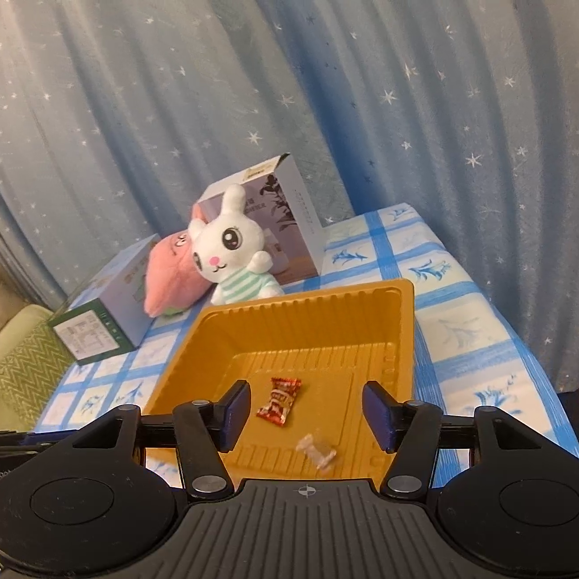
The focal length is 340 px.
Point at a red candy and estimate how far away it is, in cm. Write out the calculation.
Location: (283, 393)
Edge pixels: (269, 421), (287, 378)
Size in the image = sqrt((287 - 269)^2 + (421 - 378)^2) = 47 px
Actual size: about 4.9 cm
Depth = focal length * actual size / size in the image = 340 * 4.9 / 47 = 35.4 cm
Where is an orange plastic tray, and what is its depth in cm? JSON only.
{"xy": [338, 338], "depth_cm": 37.5}
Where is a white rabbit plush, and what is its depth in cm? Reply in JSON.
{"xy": [229, 256], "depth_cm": 43.2}
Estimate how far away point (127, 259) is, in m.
0.629
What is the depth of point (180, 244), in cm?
56.7
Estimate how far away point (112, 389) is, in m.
0.494
